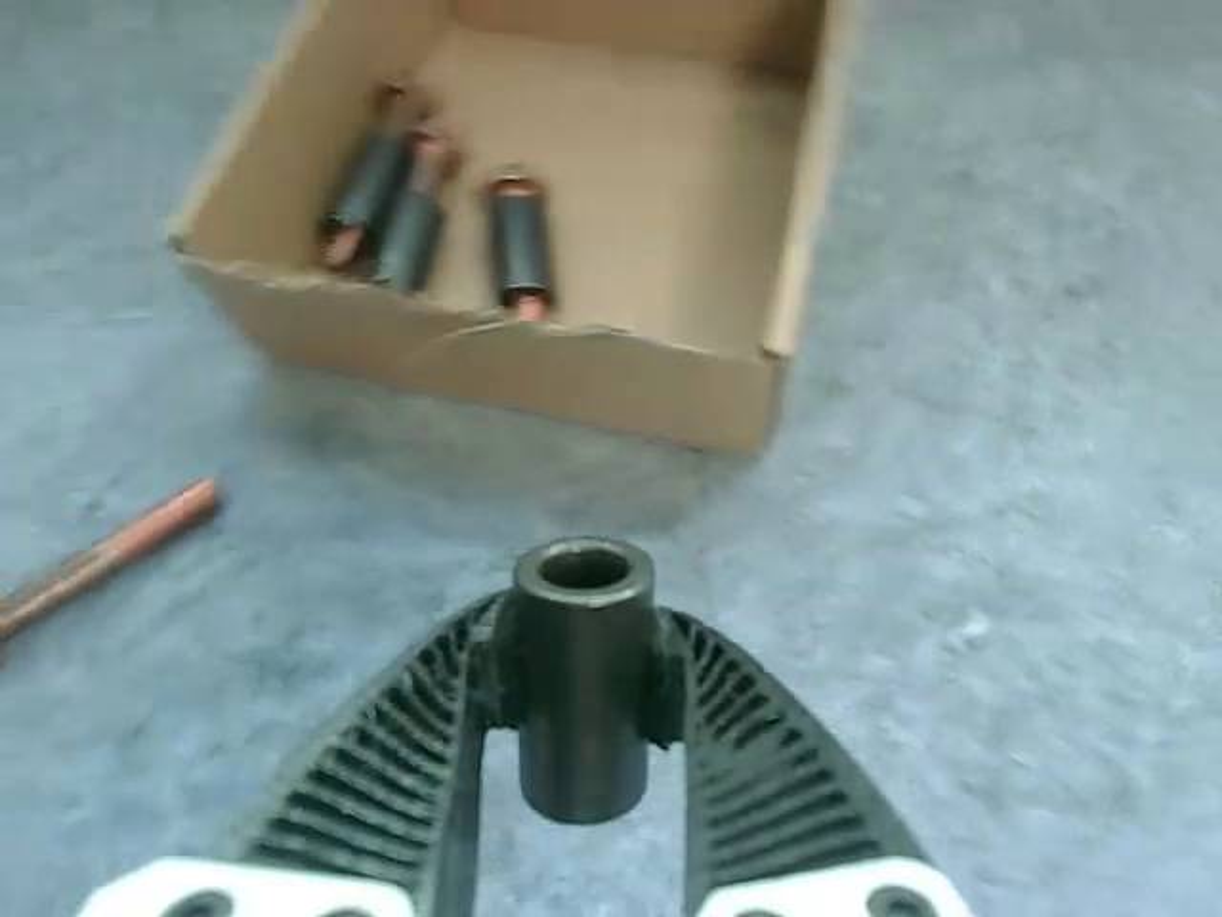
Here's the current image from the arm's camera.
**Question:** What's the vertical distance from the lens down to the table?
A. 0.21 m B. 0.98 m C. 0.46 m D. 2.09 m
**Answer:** A.

